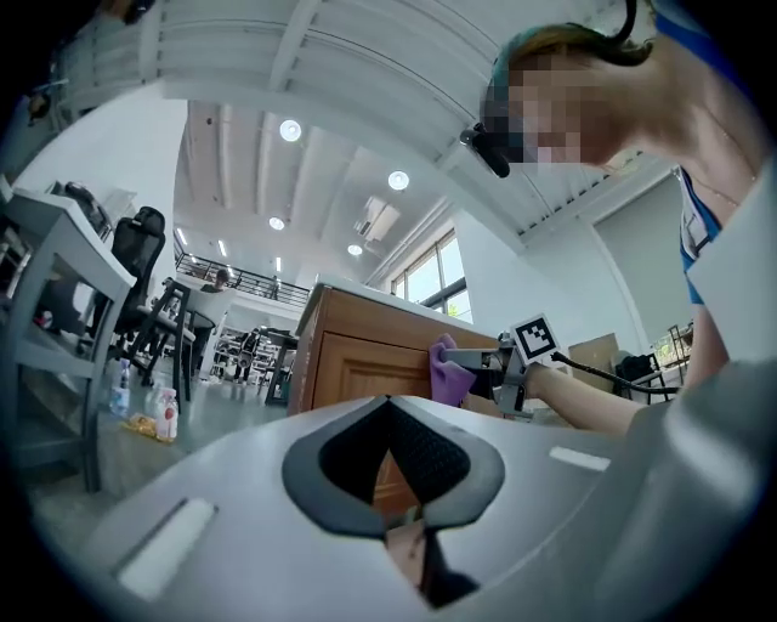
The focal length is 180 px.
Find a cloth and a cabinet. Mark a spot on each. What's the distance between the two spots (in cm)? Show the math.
Cloth: at (448, 371), depth ≈ 28.9 cm
Cabinet: at (352, 366), depth ≈ 27.2 cm
Difference in the image plane ≈ 15.6 cm
Depth difference = 28.9 - 27.2 = 1.7 cm
Distance = sqrt(difference in the image plane^2 + depth difference^2) = sqrt(15.6^2 + 1.7^2) = 15.7 cm
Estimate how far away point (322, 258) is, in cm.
751.0
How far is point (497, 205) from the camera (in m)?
2.233
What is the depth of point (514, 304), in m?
2.716
